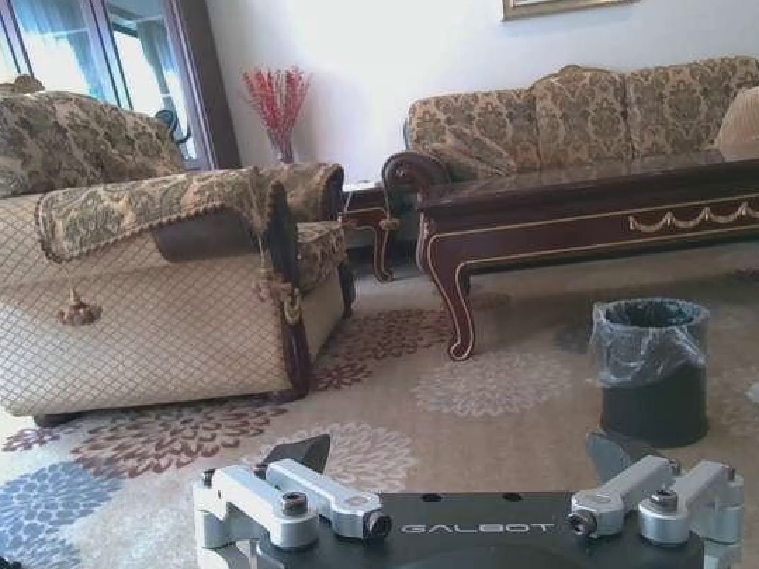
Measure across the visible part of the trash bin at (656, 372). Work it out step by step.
Real span ≈ 20.2 cm
Endpoints: (599, 372), (704, 373)
Span in the image = √((704 - 599)² + (373 - 372)²) = 105 px
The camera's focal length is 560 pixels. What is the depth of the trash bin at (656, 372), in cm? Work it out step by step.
Depth = focal length · real span / span in the image = 560 · 20.2 / 105 = 107.7 cm
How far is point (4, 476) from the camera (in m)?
1.390
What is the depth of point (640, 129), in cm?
317.8
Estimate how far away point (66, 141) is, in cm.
158.4
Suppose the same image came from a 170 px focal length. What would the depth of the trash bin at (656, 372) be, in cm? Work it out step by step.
Depth = focal length · real span / span in the image = 170 · 20.2 / 105 = 32.7 cm
